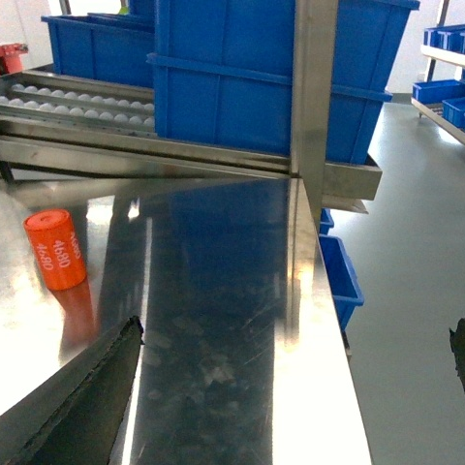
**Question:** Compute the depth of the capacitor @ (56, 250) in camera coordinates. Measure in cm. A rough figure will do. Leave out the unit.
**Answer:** 42

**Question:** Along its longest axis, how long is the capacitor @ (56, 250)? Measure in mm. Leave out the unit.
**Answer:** 93

